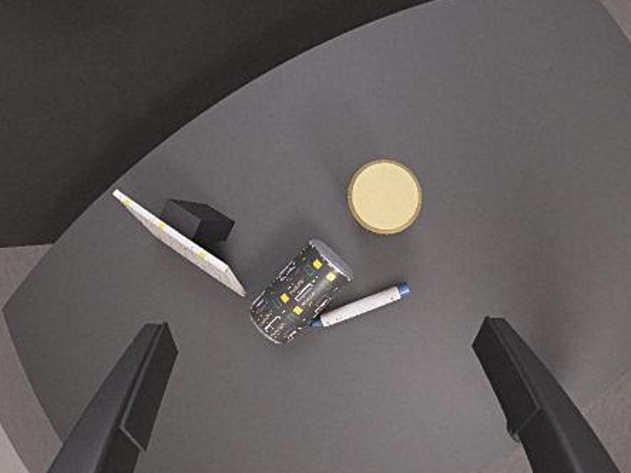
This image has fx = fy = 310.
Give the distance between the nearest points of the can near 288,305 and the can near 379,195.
about 1.8 in
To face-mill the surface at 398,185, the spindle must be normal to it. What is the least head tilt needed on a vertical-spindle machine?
about 0°
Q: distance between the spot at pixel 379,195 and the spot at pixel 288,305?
about 6.2 in
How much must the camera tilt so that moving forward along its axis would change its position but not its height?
about 81°
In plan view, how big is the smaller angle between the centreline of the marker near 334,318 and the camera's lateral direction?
about 23°
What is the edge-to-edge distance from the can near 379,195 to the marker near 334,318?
about 2.6 in
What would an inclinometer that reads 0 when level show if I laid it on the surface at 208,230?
about 90°
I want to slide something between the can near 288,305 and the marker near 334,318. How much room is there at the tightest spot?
about 0.5 in
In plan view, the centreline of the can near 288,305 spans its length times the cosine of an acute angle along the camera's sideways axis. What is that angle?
about 47°
